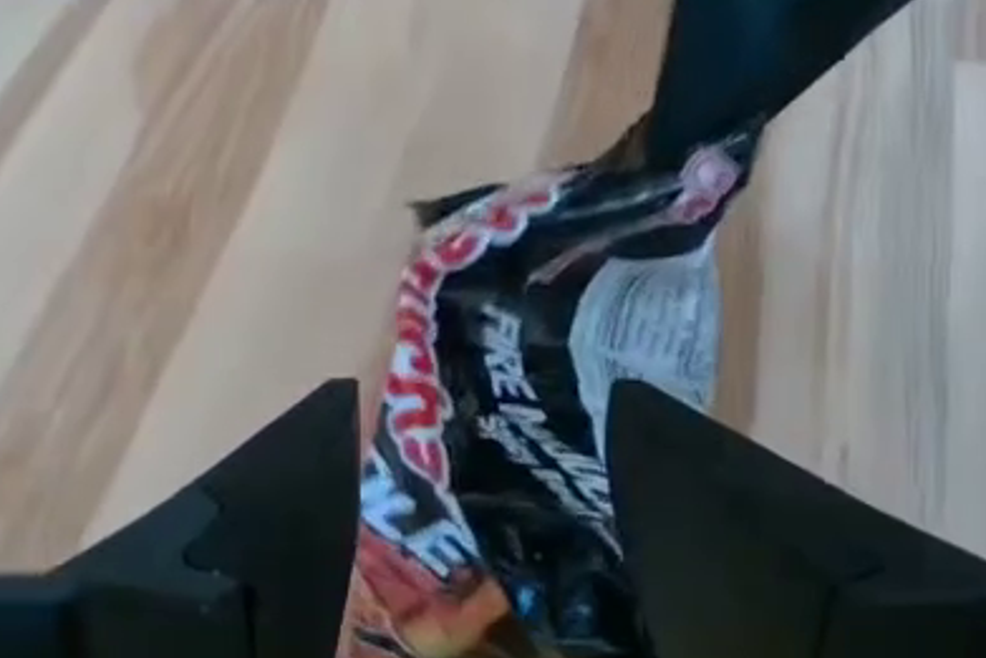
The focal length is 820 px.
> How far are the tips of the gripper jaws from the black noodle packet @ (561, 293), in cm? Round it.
~6 cm
